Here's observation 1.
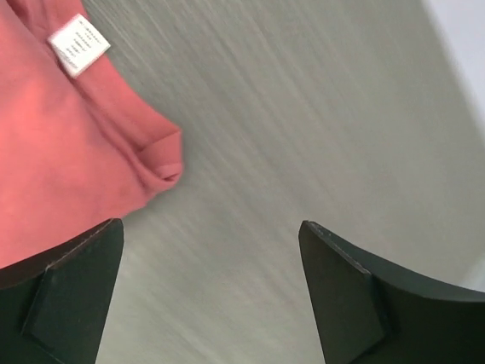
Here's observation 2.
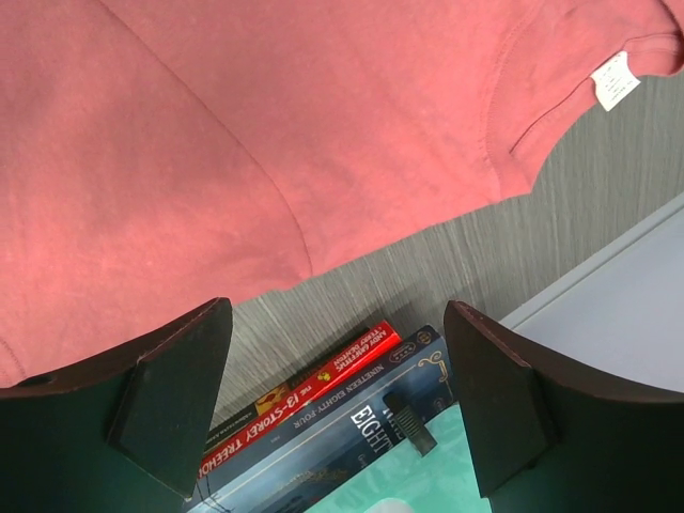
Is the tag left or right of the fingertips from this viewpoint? right
